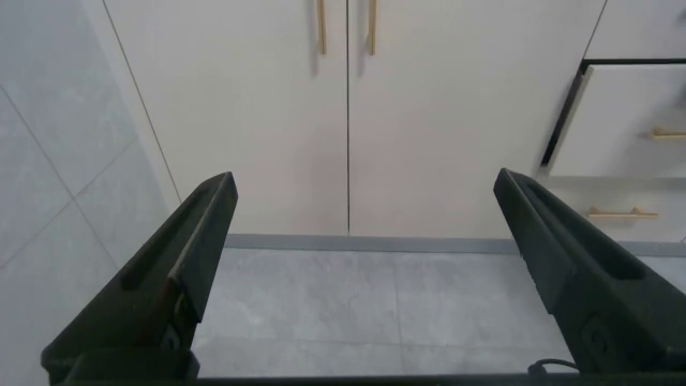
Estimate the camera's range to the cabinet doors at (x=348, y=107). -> Around 68 centimetres.
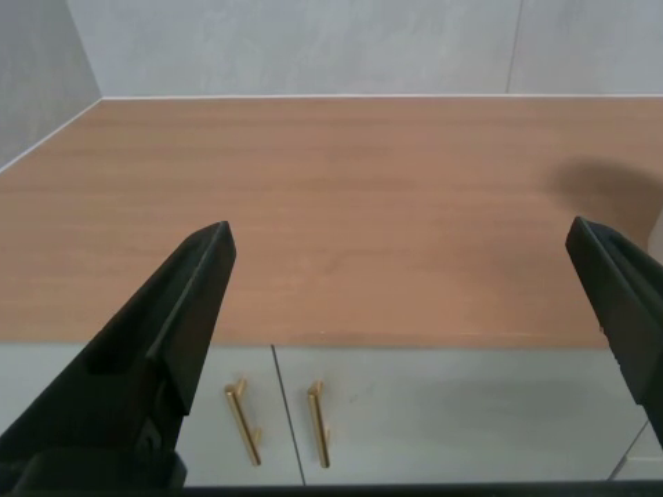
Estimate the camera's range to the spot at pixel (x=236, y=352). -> Around 41 centimetres.
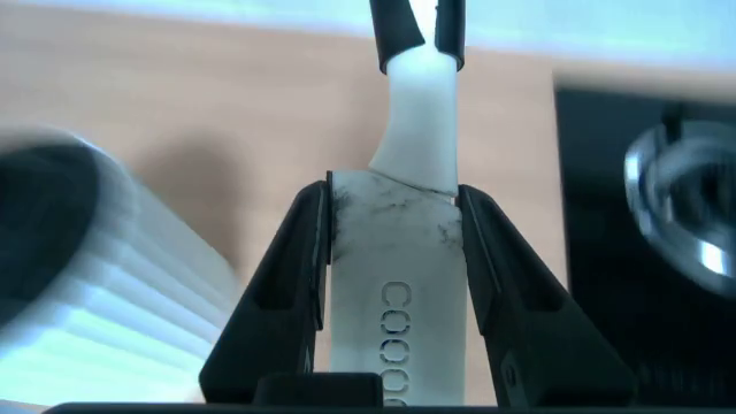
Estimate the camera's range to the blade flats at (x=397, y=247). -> Around 13 centimetres.
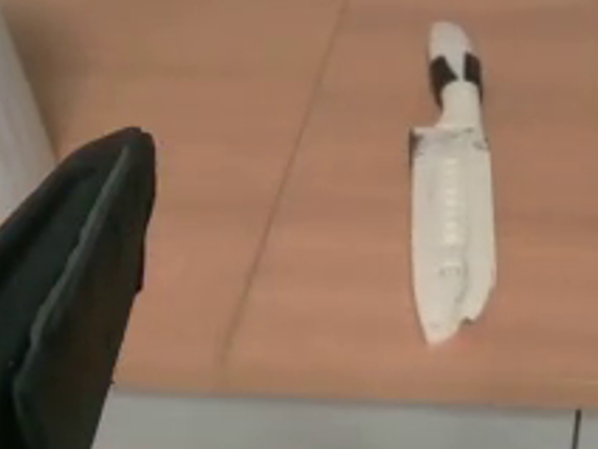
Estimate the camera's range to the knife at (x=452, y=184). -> Around 48 centimetres.
